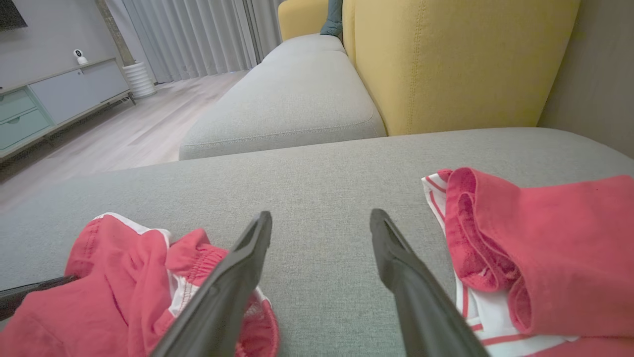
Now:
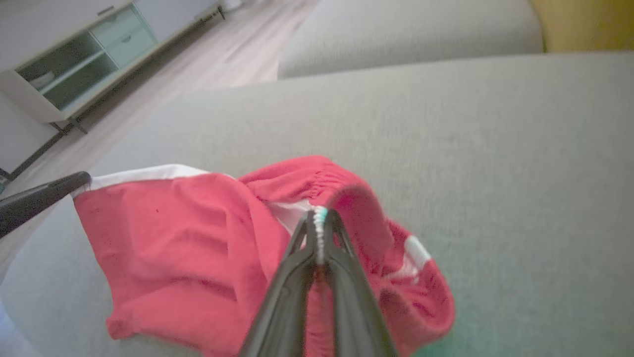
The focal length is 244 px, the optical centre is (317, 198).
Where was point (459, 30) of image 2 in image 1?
[324, 122]
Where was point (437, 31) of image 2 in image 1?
[308, 123]
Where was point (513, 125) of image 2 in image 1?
[341, 187]
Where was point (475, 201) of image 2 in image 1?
[311, 244]
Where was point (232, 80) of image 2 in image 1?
[138, 161]
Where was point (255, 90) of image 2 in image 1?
[147, 171]
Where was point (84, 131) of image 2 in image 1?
out of view
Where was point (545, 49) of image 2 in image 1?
[387, 133]
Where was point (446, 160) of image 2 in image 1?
[294, 217]
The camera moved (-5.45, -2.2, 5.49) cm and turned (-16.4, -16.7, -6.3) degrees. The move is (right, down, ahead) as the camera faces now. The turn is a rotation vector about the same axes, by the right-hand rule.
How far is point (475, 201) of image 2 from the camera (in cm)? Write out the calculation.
In image 1: (311, 244)
Lens distortion: small
Without the rotation = (311, 244) rotated by (16.4, 16.7, 6.3) degrees = (382, 177)
Disparity in x = 382 - 475 = -93 px
Pixels from centre = 382 - 317 = 65 px
Depth = (focal length × move right - pixels from centre × move ahead) / disparity = (244 × (-5.45) - 65 × 5.49) / (-93) = (-1329.8 - 356.85) / (-93) = -1686.65 / (-93) = 18.1 cm
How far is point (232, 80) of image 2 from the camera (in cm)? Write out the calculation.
In image 1: (138, 161)
Lens distortion: small
Without the rotation = (138, 161) rotated by (16.4, 16.7, 6.3) degrees = (228, 80)
Disparity in x = 228 - 232 = -4 px, too small to triangulate
Depth ≈ 148.8 cm
